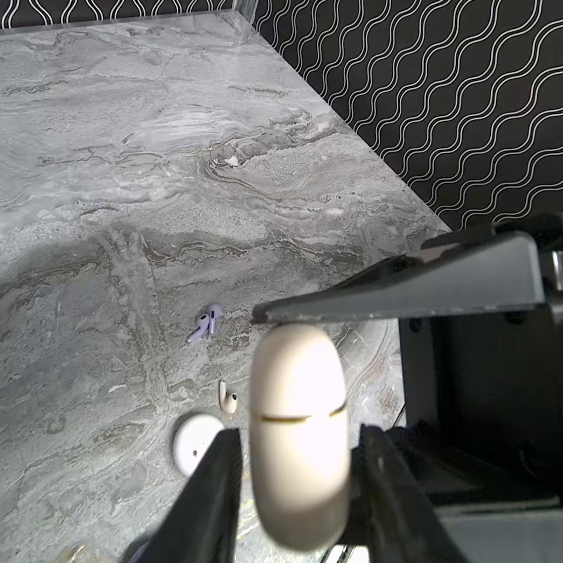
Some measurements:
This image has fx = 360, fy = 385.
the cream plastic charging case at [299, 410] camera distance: 0.08 m
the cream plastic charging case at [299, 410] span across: 0.02 m
